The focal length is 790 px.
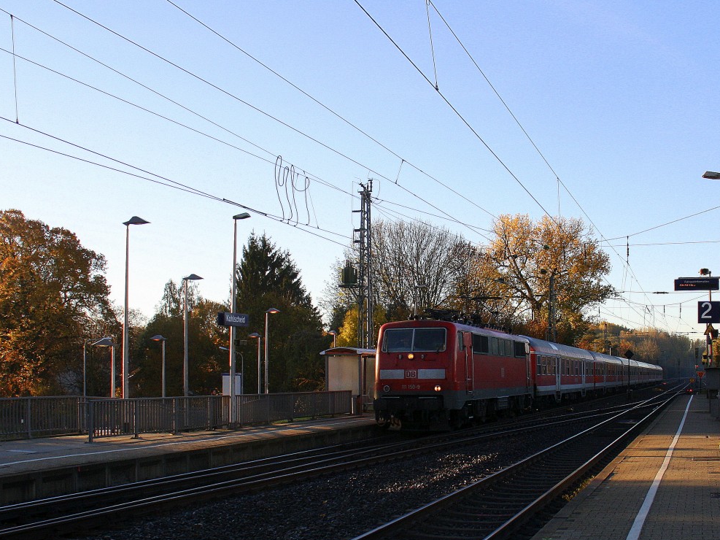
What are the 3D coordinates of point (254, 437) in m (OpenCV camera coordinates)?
(-2.48, 3.95, 18.69)

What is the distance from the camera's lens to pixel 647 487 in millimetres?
11625

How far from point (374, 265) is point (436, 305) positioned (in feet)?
14.2

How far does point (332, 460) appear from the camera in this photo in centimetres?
1596

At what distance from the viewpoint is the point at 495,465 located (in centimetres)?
1518

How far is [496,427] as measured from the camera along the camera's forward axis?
24323 millimetres

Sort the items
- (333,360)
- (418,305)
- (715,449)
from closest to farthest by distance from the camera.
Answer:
(715,449), (333,360), (418,305)

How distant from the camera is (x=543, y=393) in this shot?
34.7 m

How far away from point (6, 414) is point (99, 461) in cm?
523

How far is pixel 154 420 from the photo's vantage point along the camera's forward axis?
19834 mm

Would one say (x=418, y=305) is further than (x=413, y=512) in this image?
Yes

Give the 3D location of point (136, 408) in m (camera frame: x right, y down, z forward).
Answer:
(-5.43, 3.35, 19.26)

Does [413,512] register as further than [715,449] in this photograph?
No

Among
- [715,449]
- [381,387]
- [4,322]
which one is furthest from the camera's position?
[4,322]

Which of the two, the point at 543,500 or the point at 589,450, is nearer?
the point at 543,500

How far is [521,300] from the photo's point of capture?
174 feet

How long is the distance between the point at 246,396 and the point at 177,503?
1166cm

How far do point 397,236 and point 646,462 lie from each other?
33.0 meters

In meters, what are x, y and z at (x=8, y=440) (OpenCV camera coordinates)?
(-7.89, 3.83, 17.89)

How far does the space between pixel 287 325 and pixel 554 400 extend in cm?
2464

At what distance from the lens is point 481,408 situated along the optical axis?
25.2m

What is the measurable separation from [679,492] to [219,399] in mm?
13260

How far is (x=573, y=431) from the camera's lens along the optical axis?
23.3 m
